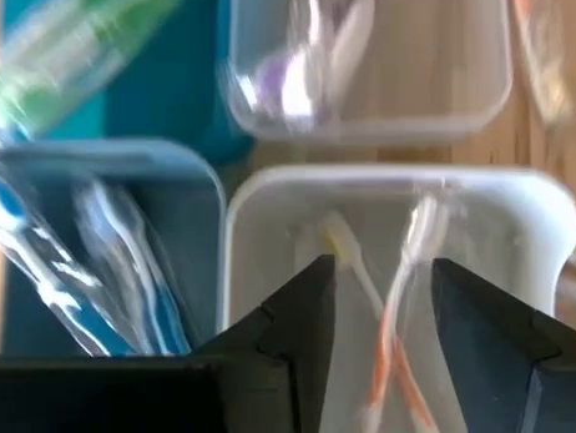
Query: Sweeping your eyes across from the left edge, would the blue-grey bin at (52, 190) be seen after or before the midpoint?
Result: before
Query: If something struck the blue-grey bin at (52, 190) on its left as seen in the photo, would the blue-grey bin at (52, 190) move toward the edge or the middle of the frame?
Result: the middle
